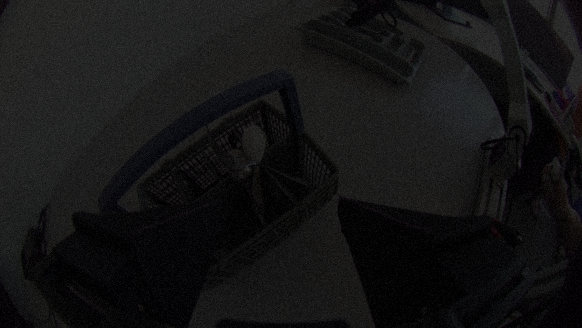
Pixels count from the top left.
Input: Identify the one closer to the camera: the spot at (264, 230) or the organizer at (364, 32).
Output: The spot at (264, 230)
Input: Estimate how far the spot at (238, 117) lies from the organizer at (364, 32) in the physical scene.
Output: 22.6 in
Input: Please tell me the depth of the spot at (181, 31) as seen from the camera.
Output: 21.5 in
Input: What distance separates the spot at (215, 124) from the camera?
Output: 16.7 in
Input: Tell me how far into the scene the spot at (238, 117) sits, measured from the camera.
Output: 10.7 in
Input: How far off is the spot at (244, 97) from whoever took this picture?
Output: 5.9 in
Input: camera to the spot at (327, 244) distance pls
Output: 11.0 in
